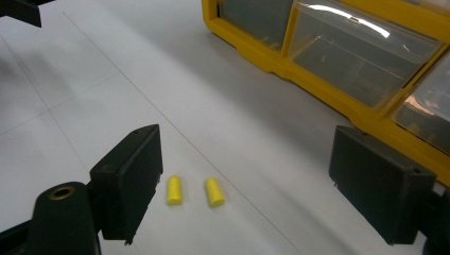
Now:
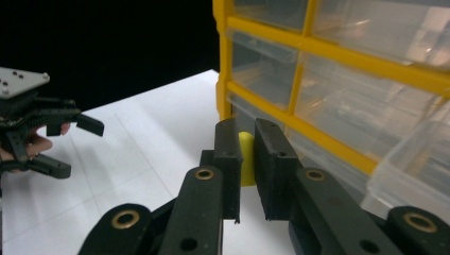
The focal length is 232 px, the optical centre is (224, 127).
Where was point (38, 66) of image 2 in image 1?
out of view
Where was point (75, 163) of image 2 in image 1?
[18, 71]
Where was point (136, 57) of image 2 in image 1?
out of view
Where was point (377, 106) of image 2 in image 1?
out of view
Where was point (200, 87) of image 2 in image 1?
out of view
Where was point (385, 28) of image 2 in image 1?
out of view
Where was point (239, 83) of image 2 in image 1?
out of view
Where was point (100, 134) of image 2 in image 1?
[36, 23]
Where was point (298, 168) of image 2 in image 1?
on the gripper
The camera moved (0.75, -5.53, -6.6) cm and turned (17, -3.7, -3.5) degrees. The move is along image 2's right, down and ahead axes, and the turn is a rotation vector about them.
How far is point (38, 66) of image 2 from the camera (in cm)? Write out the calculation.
Match in image 1: out of view, so can't triangulate
Depth ≈ 83.1 cm
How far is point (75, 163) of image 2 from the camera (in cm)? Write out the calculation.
Match in image 1: (18, 71)
Lens distortion: small
Without the rotation = (18, 71) rotated by (-17, 3.7, 3.5) degrees = (51, 131)
Parallax in y = 131 - 163 = -32 px
Pixels from centre = 131 - 127 = 4 px
Depth = (focal length * move down - pixels from centre * move ahead) / parallax = (232 * (-5.53) - 4 * (-6.6)) / (-32) = (-1282.96 - (-26.4)) / (-32) = -1256.56 / (-32) = 39.3 cm
